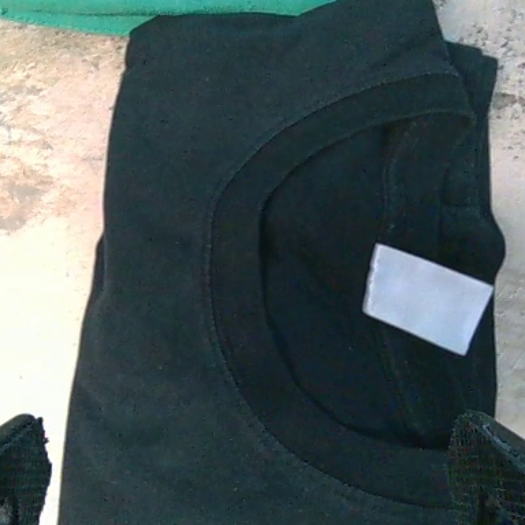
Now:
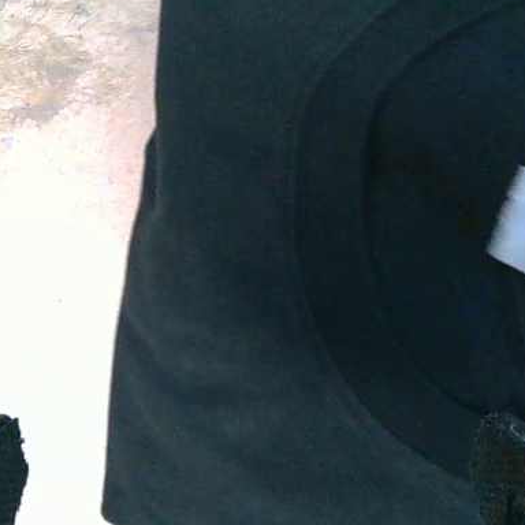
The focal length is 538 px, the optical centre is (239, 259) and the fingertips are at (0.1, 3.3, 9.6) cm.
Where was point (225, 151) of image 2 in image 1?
[157, 242]
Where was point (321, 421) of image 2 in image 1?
[237, 449]
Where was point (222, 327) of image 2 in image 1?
[156, 379]
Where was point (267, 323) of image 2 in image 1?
[191, 373]
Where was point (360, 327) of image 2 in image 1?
[264, 371]
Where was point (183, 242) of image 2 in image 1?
[125, 315]
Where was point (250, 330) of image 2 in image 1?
[178, 380]
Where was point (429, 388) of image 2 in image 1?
[323, 417]
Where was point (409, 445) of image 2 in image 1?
[309, 462]
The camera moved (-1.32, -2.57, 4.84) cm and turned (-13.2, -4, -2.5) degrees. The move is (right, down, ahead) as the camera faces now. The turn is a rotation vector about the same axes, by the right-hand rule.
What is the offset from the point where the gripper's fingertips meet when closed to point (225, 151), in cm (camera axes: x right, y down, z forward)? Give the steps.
Match in image 1: (157, 242)
Lens distortion: small
Corrected for the turn = (157, 242) rotated by (13.2, 4, 2.5) degrees = (197, 113)
Parallax in y = 113 - 151 = -38 px
Pixels from centre = 113 - 259 = -146 px
Depth = (focal length * move down - pixels from centre * move ahead) / parallax = (538 * (-2.57) - (-146) * 4.84) / (-38) = (-1382.66 - (-706.64)) / (-38) = -676.02 / (-38) = 17.8 cm
Right of the camera = (x - centre x) * depth / focal length = (225 - 239) * 17.8 / 538 = -0.5 cm
Down from the camera = (y - centre y) * depth / focal length = (151 - 259) * 17.8 / 538 = -3.6 cm
Offset = (right, down, depth) - fingertips = (-0.5, -3.6, 17.8) - (0.1, 3.3, 9.6) = (-0.6, -6.9, 8.2) cm
Is that point where the fingertips would close? no
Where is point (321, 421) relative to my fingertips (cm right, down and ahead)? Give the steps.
Match in image 1: (237, 449)
Lens distortion: small
Corrected for the turn = (237, 449) rotated by (13.2, 4, 2.5) degrees = (269, 319)
Parallax in y = 319 - 421 = -102 px
Pixels from centre = 319 - 259 = 60 px
Depth = (focal length * move down - pixels from centre * move ahead) / parallax = (538 * (-2.57) - 60 * 4.84) / (-102) = (-1382.66 - 290.4) / (-102) = -1673.06 / (-102) = 16.4 cm
Right of the camera = (x - centre x) * depth / focal length = (321 - 239) * 16.4 / 538 = 2.5 cm
Down from the camera = (y - centre y) * depth / focal length = (421 - 259) * 16.4 / 538 = 4.9 cm
Offset = (right, down, depth) - fingertips = (2.5, 4.9, 16.4) - (0.1, 3.3, 9.6) = (2.4, 1.6, 6.8) cm
Is that point where the fingertips would close? no
